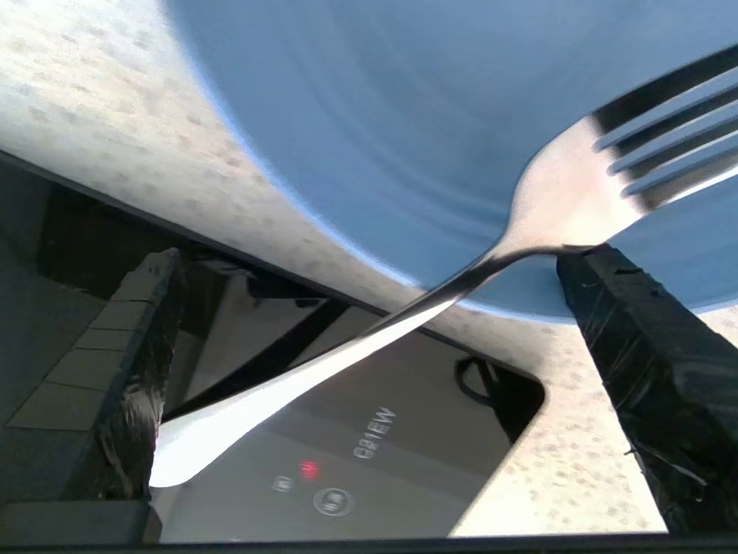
Next: the spot at pixel (327, 192) or the spot at pixel (529, 413), which is closer to the camera?
The spot at pixel (327, 192)
Next: the spot at pixel (456, 432) or the spot at pixel (196, 212), which is closer to the camera?
The spot at pixel (196, 212)
How far away from the viewer does the spot at pixel (479, 181) sit? Use inches. Round it.
Around 5 in
Camera-to-spot at pixel (44, 41) range? Use inches. Round it.
Around 5 in
Camera-to-spot at pixel (129, 297) range? Use inches. Round it.
Around 4 in
Distance, the spot at pixel (196, 212) to the spot at pixel (456, 432)? Use inches. Round it.
Around 4 in
distance from the spot at pixel (529, 413) to the spot at pixel (44, 41)? Use inches. Round it.
Around 7 in
